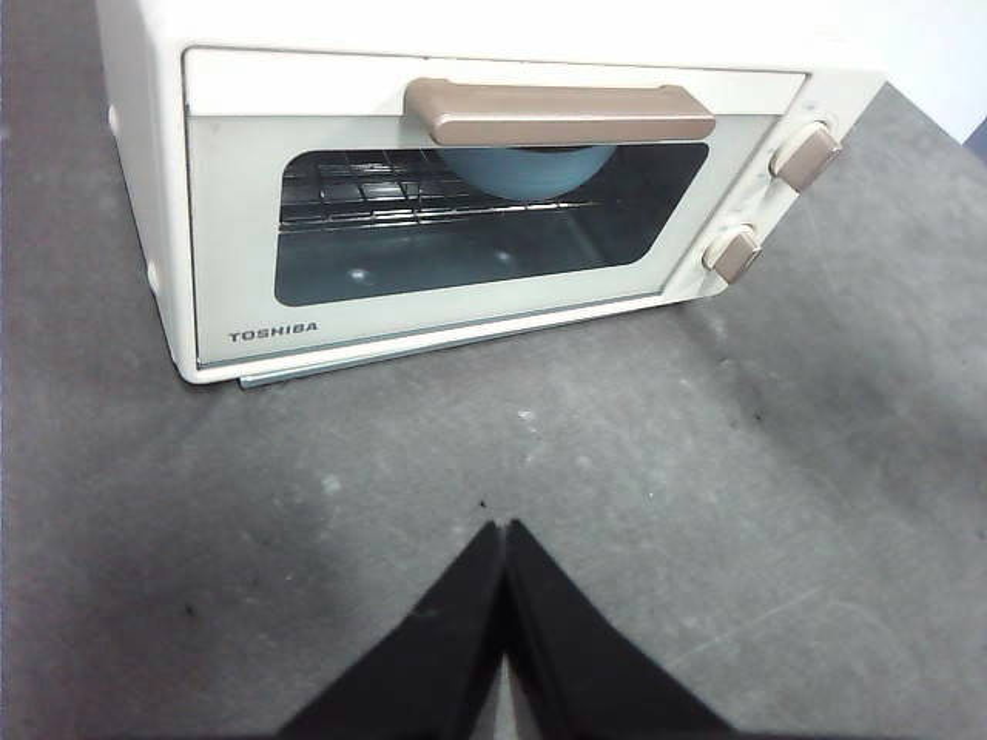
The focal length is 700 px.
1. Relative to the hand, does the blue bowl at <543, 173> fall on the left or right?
Should be right.
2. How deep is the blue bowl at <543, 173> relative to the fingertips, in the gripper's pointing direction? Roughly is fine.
26 centimeters or so.
